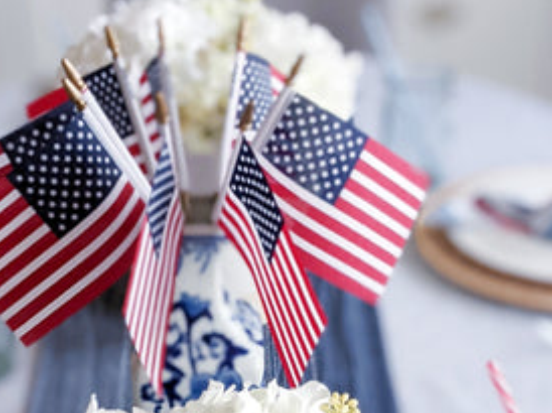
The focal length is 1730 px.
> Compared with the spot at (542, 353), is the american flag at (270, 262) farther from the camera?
no
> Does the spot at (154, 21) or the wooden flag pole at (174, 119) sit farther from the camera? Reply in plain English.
Of the two, the spot at (154, 21) and the wooden flag pole at (174, 119), the farther is the spot at (154, 21).
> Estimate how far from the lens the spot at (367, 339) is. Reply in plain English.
The camera is separated from the spot at (367, 339) by 1570mm.
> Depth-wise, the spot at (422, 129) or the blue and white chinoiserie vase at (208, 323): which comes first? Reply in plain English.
Between the spot at (422, 129) and the blue and white chinoiserie vase at (208, 323), the one more in the foreground is the blue and white chinoiserie vase at (208, 323).
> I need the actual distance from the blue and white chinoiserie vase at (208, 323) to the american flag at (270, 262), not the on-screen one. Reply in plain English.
Taking depth into account, the blue and white chinoiserie vase at (208, 323) and the american flag at (270, 262) are 115mm apart.
